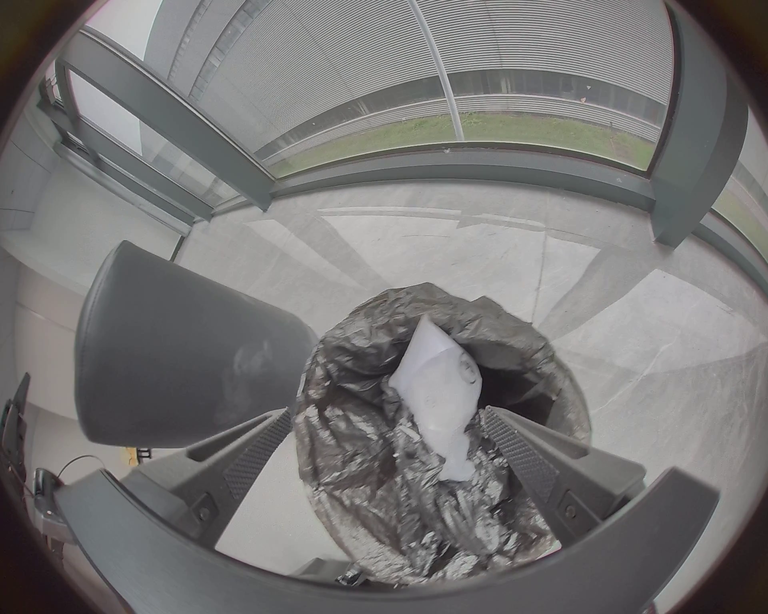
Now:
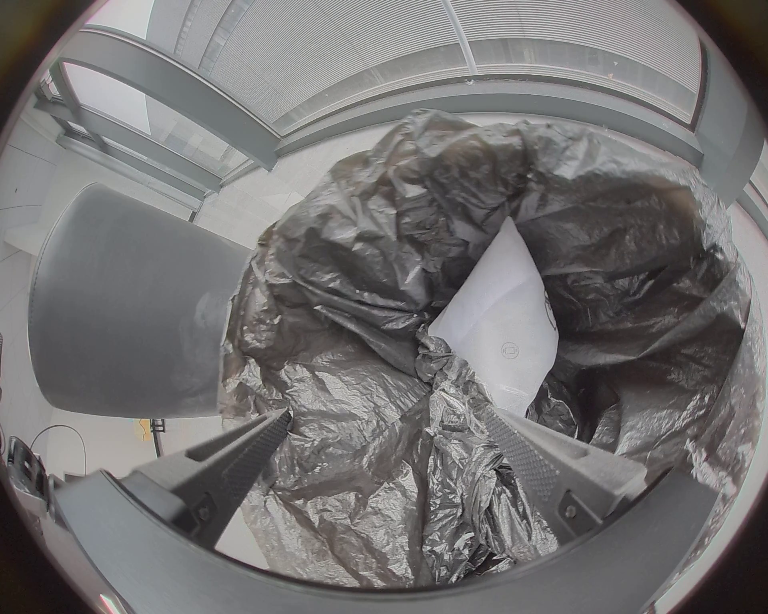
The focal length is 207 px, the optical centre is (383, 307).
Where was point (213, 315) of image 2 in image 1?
[246, 365]
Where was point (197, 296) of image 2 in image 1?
[234, 350]
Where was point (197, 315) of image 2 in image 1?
[235, 365]
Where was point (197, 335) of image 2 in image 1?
[234, 380]
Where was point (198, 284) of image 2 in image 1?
[235, 341]
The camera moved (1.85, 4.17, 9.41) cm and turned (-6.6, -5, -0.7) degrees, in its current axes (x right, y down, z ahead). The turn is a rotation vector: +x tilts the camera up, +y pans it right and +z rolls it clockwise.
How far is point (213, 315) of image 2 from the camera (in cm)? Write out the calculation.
Same point in image 1: (246, 365)
Lens distortion: too large to triangulate
Depth by eye ~ 20.1 cm
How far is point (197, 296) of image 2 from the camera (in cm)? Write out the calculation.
Same point in image 1: (234, 350)
Lens distortion: too large to triangulate
Depth by eye ~ 18.4 cm
